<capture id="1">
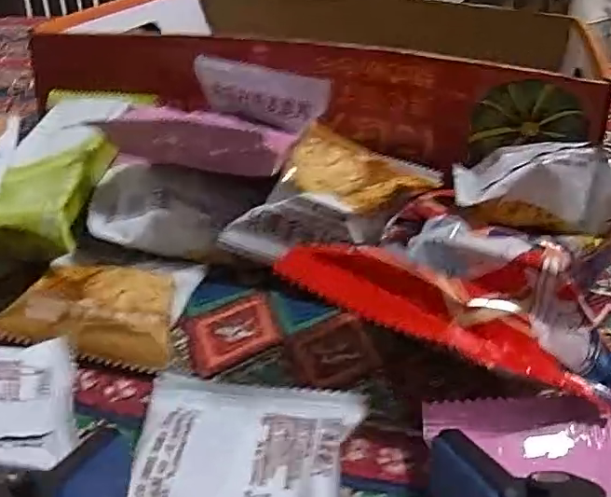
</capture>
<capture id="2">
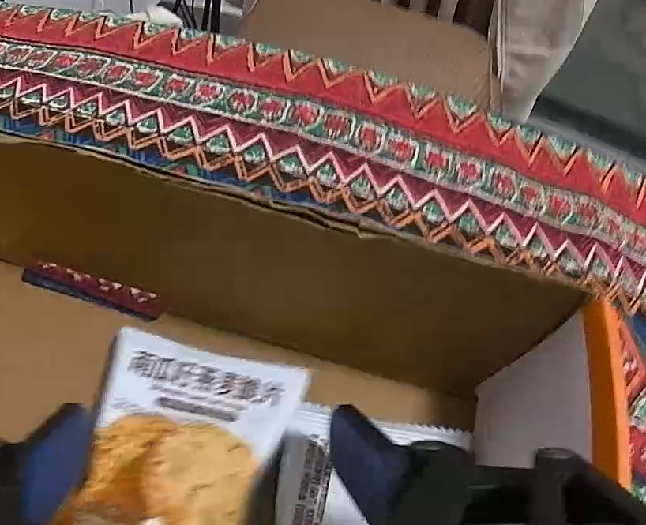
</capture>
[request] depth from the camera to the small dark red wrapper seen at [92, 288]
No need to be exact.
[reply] Approximately 20 cm
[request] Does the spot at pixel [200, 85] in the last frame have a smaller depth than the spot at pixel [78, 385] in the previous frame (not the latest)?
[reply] No
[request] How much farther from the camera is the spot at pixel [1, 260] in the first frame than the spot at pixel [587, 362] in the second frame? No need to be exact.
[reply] 11 cm
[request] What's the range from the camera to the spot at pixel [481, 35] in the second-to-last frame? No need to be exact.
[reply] Approximately 51 cm
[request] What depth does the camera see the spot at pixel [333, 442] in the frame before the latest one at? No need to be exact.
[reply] Approximately 18 cm
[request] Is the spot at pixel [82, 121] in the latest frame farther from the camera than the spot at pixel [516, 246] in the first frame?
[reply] Yes
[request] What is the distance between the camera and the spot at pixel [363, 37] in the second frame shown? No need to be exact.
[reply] Approximately 81 cm
